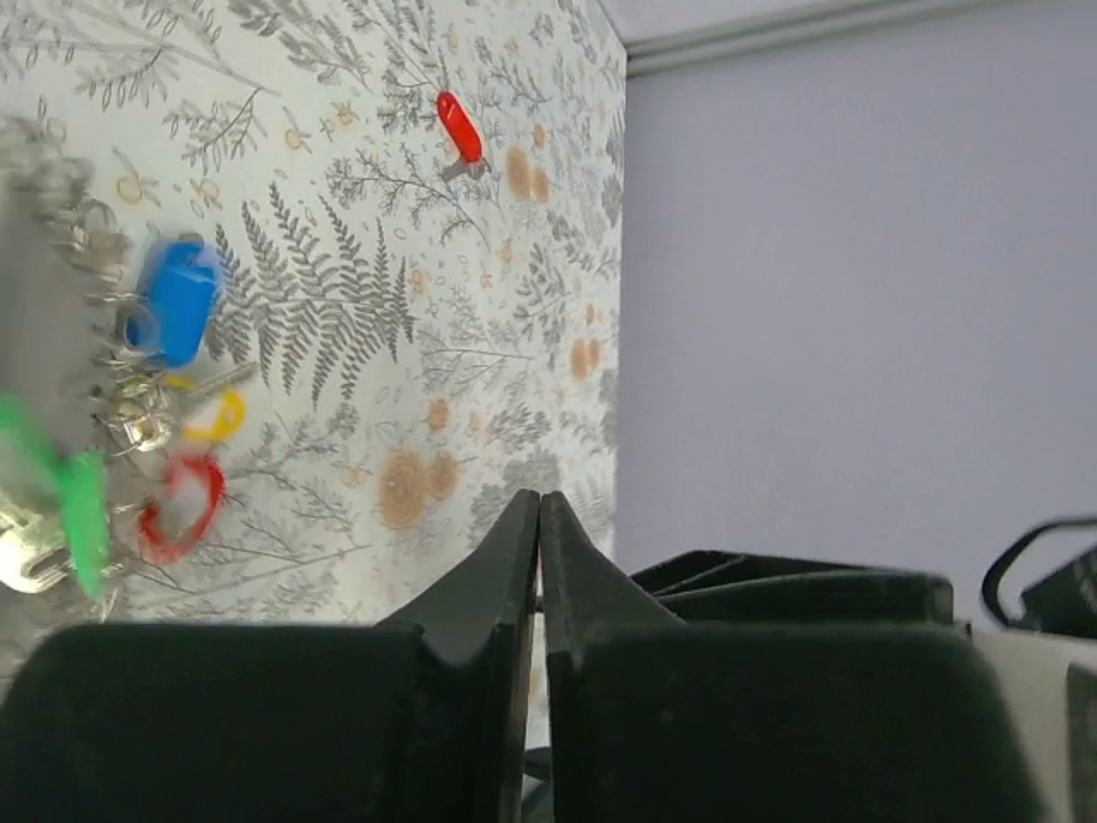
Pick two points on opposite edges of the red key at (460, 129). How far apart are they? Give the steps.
Actual span ≈ 4.7 cm
Edges: (441, 94), (478, 160)
Span in pixels = √((478 - 441)² + (160 - 94)²) = 76 px
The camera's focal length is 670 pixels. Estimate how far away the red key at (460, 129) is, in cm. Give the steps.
Depth = focal length × actual span / span in pixels = 670 × 4.7 / 76 = 41.4 cm
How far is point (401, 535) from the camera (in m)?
0.381
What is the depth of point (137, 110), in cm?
23.6
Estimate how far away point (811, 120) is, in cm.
72.5
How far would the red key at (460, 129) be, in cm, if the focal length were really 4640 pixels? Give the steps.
Depth = focal length × actual span / span in pixels = 4640 × 4.7 / 76 = 286.9 cm
